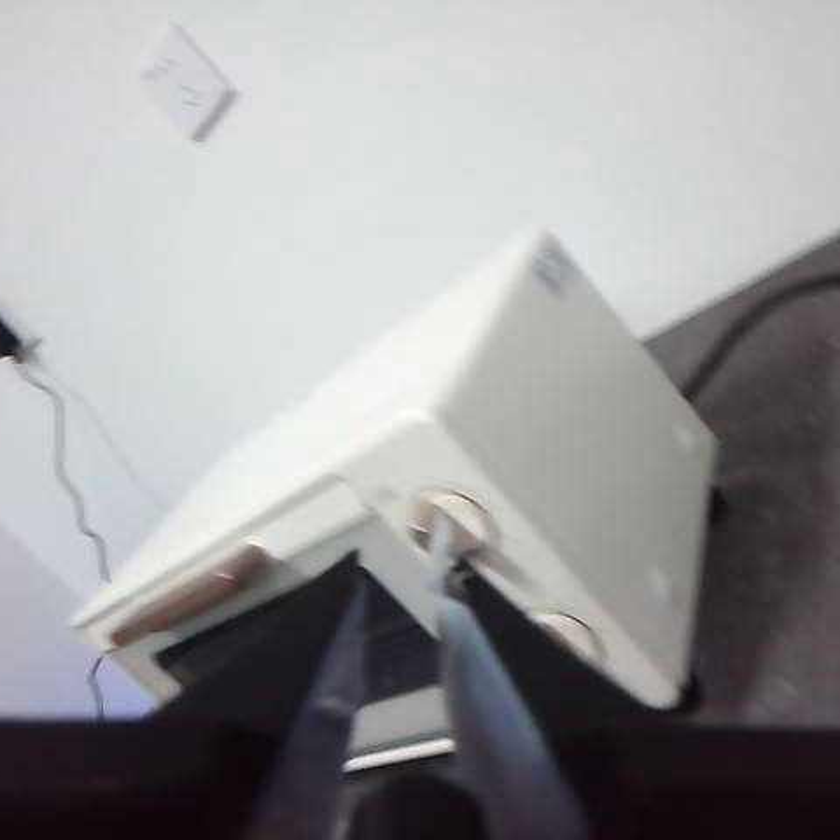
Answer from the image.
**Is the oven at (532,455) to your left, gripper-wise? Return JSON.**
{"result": false}

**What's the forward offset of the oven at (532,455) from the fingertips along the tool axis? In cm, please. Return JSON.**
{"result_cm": 20.8}

